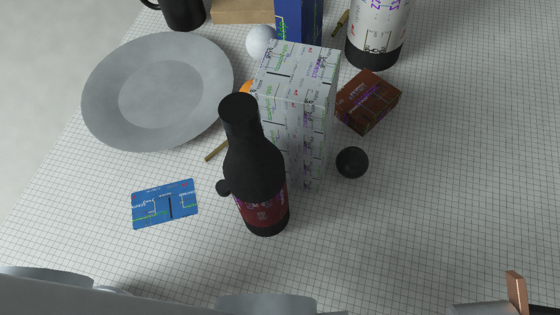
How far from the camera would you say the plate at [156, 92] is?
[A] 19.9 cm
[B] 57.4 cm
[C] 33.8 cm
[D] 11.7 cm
[B]
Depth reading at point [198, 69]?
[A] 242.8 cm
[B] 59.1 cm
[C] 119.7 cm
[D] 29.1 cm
[B]
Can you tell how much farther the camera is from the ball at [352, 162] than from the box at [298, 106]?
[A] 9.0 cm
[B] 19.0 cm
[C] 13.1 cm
[C]
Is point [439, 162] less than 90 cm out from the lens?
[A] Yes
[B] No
[A]
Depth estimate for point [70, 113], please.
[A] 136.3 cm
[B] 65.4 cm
[A]
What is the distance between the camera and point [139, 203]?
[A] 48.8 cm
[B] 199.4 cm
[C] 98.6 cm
[A]
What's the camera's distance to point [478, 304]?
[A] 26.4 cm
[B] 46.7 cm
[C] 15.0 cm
[A]
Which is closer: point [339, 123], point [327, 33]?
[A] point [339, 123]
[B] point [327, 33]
[A]
